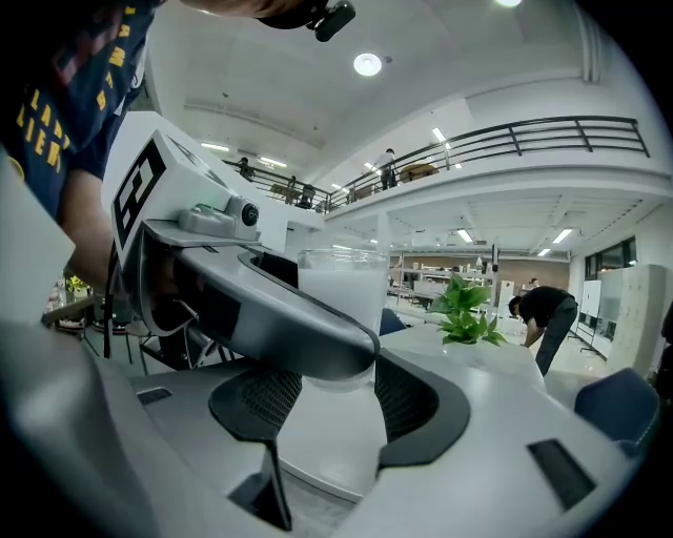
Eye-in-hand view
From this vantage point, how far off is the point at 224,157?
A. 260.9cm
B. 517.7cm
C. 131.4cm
B. 517.7cm
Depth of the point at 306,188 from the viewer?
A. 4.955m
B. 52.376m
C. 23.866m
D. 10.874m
A. 4.955m
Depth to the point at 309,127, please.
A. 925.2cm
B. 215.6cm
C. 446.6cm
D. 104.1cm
C. 446.6cm
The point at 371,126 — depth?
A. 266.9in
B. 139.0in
B. 139.0in
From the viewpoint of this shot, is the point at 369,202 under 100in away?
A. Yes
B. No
B. No
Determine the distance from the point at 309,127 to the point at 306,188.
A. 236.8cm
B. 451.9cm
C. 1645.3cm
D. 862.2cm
A. 236.8cm
